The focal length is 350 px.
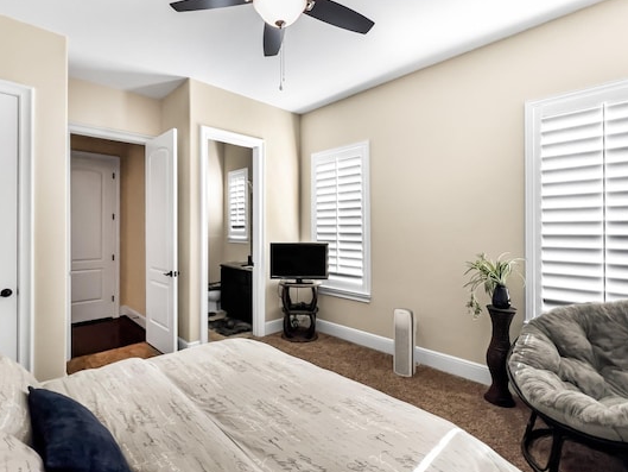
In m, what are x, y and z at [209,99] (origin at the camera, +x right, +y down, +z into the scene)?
(-1.14, -1.47, 3.71)

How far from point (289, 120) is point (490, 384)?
3675 mm

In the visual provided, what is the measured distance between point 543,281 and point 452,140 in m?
1.39

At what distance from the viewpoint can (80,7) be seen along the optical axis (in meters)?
2.35

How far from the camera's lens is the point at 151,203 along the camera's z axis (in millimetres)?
3836

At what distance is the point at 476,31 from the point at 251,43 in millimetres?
1785

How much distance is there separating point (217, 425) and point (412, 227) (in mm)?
2695

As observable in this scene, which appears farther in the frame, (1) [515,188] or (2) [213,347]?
(1) [515,188]

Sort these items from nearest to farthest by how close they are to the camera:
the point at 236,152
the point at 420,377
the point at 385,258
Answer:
the point at 420,377
the point at 385,258
the point at 236,152

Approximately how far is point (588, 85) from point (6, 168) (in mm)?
4102

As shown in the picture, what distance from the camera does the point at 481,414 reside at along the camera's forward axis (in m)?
2.52

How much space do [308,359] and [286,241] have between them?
5.10 feet

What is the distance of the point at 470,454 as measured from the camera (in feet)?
3.77

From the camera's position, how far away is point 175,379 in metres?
1.67

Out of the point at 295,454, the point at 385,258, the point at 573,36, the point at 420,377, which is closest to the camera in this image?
the point at 295,454

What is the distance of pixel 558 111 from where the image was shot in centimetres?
260

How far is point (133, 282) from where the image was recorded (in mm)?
5006

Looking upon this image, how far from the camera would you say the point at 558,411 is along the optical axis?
172cm

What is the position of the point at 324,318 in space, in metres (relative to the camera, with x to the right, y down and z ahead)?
(0.13, 1.04, 4.39)

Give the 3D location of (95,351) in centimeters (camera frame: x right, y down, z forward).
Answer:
(-243, 128, 372)

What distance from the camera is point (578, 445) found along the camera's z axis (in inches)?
84.8

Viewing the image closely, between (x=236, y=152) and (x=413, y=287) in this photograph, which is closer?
(x=413, y=287)

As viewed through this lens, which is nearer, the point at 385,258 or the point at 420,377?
the point at 420,377
